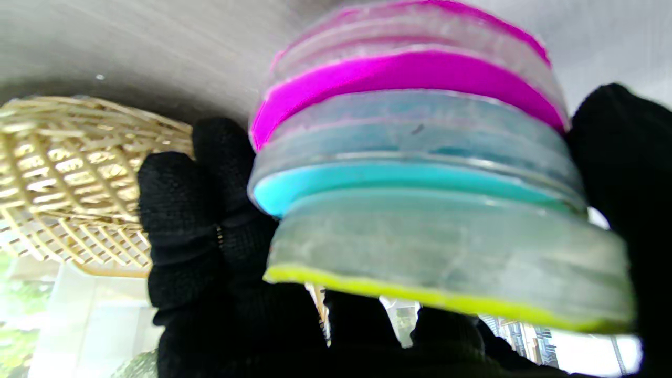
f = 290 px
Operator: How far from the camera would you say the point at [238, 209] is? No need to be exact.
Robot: 9 cm
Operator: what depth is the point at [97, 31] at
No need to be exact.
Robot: 13 cm
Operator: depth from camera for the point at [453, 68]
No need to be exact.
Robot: 6 cm
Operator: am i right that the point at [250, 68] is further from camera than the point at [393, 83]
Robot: Yes
